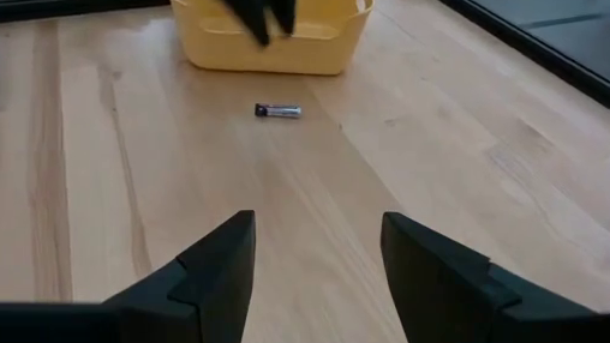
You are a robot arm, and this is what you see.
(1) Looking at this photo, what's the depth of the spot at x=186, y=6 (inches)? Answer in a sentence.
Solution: In camera coordinates, the spot at x=186, y=6 has a depth of 14 in.
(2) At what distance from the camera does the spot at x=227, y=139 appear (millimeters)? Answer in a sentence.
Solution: The spot at x=227, y=139 sits 331 mm from the camera.
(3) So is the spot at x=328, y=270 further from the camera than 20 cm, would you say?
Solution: Yes
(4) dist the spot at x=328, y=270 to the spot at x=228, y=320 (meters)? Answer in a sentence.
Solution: Going straight from the spot at x=328, y=270 to the spot at x=228, y=320 covers 0.19 m.
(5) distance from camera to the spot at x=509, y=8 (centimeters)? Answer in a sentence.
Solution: The estimated depth of the spot at x=509, y=8 from the camera is 278 cm.
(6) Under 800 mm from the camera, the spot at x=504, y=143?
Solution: Yes
